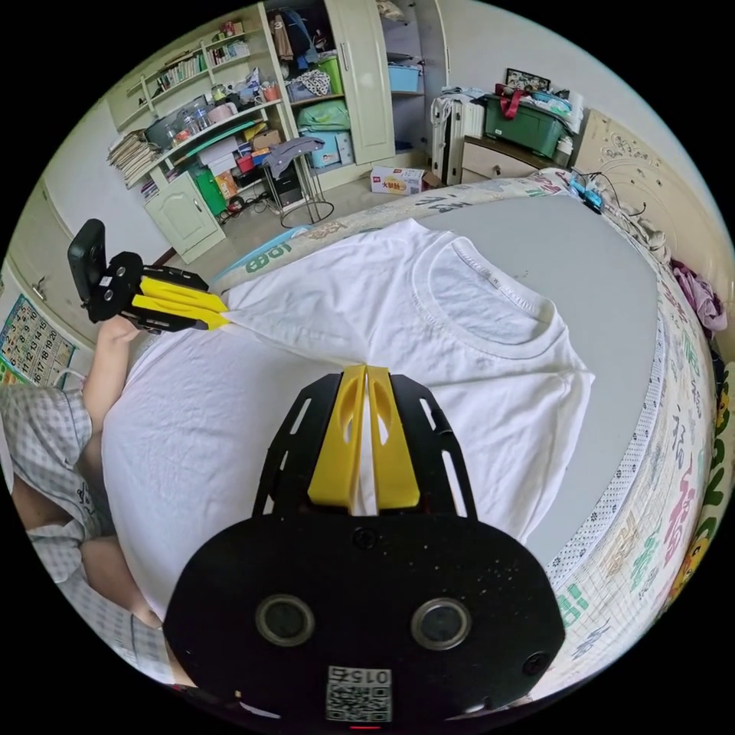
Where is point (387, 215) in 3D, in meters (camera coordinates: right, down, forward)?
(0.052, -0.414, 0.468)

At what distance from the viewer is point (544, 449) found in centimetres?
20.4

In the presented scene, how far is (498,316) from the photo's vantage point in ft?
0.919

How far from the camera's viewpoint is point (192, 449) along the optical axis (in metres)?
0.233

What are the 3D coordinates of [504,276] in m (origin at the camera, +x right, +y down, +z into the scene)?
(0.232, -0.170, 0.302)

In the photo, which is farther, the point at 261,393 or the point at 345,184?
the point at 345,184

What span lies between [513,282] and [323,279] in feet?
1.054

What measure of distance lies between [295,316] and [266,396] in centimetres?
13.0

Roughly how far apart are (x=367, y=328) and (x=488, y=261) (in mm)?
273

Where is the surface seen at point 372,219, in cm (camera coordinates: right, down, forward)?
(1.2, -39.6, 46.4)

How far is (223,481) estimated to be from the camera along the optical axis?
214 mm

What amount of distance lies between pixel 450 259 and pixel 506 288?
0.110 metres

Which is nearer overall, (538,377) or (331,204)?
(538,377)

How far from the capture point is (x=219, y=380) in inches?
11.25

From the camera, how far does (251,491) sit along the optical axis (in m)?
0.213

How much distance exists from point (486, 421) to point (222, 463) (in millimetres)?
328

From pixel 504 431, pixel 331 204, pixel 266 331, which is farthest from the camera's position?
pixel 331 204

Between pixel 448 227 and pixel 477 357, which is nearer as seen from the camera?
pixel 477 357

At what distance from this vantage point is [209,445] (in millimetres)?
237

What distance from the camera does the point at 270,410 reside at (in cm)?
25.9

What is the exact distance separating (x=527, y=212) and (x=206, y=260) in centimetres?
253.7

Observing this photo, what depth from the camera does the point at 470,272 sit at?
12.54 inches

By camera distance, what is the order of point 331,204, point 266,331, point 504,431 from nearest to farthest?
point 504,431, point 266,331, point 331,204
